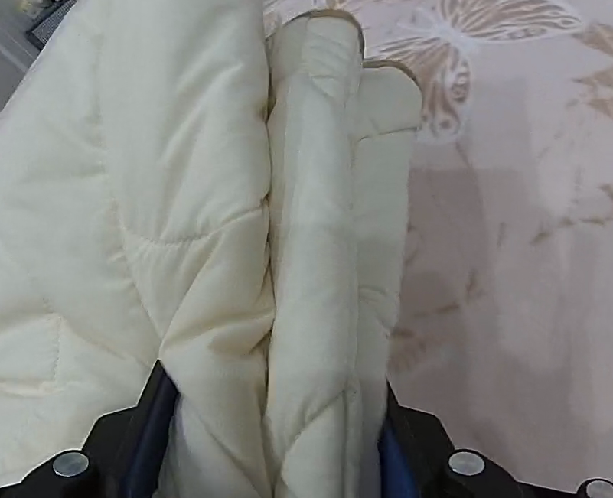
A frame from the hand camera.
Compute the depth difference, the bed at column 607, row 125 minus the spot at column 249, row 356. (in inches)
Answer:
Close to 3.2 in.
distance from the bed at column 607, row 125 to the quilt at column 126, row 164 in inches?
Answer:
I'd say 7.7 in.
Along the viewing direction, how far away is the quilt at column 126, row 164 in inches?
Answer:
Roughly 4.5 in from the viewpoint.
